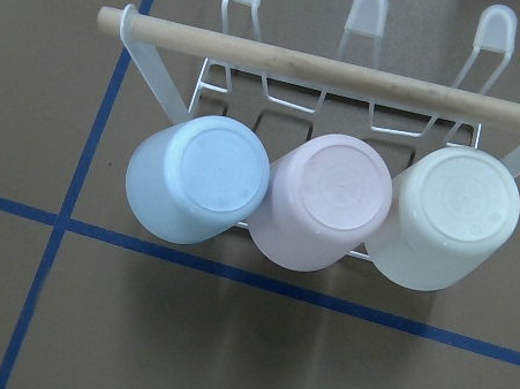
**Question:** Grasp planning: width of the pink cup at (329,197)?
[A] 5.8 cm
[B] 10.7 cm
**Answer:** [A] 5.8 cm

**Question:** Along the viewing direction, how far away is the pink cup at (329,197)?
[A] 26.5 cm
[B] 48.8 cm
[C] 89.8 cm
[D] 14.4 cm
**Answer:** [A] 26.5 cm

